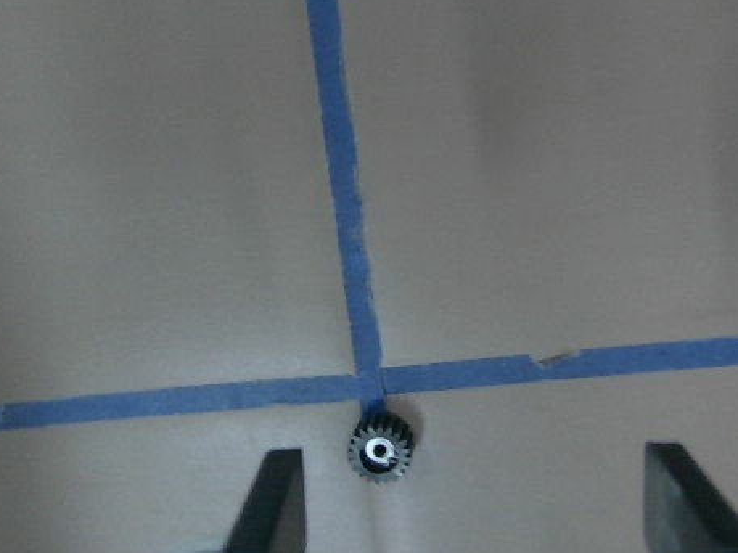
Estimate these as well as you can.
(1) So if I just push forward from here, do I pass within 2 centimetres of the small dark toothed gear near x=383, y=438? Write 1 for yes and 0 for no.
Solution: 0
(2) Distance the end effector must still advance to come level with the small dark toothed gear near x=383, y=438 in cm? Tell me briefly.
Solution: The small dark toothed gear near x=383, y=438 is 9.1 centimetres ahead.
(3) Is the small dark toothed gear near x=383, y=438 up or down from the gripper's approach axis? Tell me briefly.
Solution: It's down.
